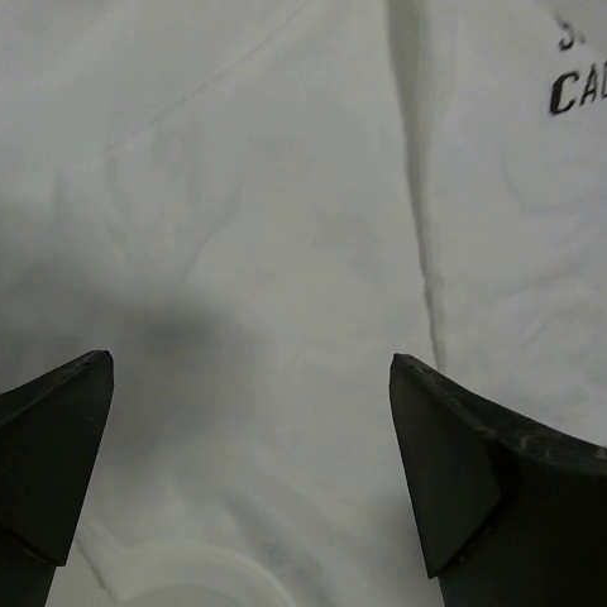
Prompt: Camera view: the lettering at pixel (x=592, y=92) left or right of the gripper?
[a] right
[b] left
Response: [a]

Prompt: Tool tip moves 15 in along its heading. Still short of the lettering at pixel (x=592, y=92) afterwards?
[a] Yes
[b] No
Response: [b]

